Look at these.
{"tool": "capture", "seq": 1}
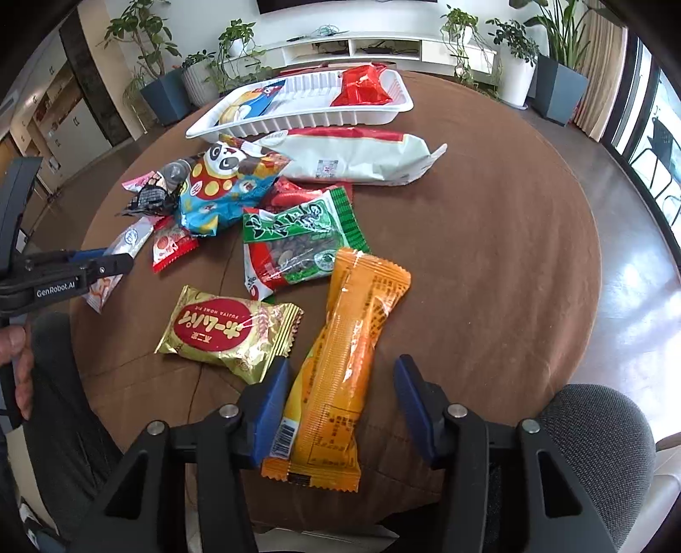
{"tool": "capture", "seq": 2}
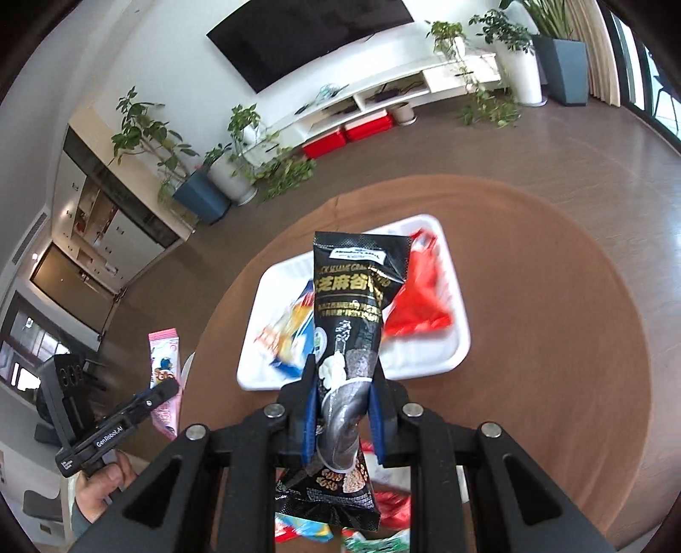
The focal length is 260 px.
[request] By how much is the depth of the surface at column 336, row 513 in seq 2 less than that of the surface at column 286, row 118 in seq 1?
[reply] 163 mm
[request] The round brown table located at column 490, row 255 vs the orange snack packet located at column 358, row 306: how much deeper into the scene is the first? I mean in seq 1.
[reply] 28 mm
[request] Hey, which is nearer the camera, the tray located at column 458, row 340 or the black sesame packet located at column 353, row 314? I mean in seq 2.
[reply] the black sesame packet
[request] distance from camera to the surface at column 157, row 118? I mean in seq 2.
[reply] 1624 mm
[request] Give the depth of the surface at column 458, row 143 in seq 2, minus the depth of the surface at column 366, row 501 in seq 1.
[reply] 1153 mm
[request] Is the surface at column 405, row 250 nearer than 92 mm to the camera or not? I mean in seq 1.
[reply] no
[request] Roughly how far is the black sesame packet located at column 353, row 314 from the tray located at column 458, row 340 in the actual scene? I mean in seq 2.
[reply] 161 mm
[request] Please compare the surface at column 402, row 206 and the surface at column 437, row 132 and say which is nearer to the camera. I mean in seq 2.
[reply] the surface at column 402, row 206
